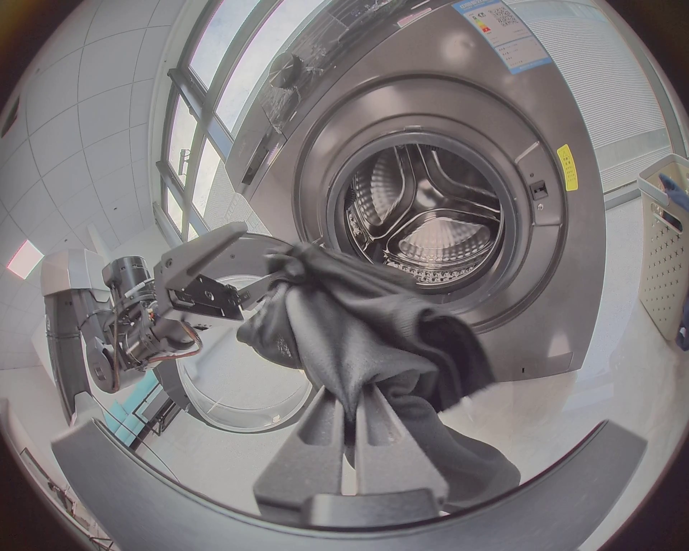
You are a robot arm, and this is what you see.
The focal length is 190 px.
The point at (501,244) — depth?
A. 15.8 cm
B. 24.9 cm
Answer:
B
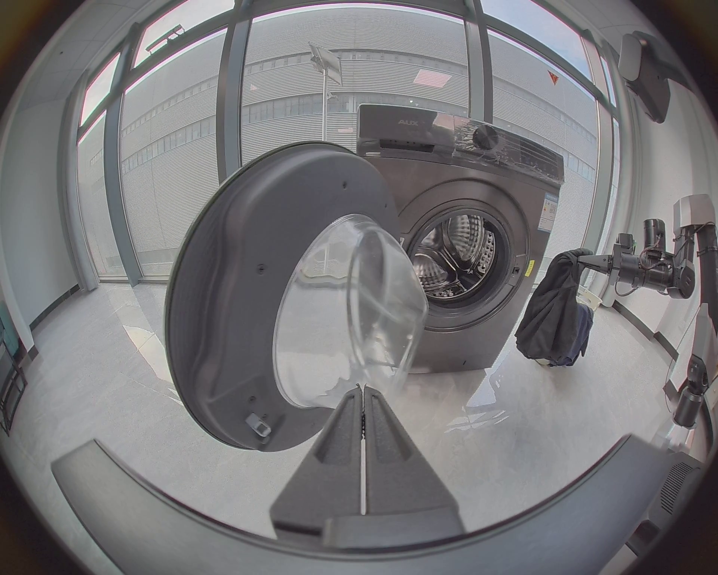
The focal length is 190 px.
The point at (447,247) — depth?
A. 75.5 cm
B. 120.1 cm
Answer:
A
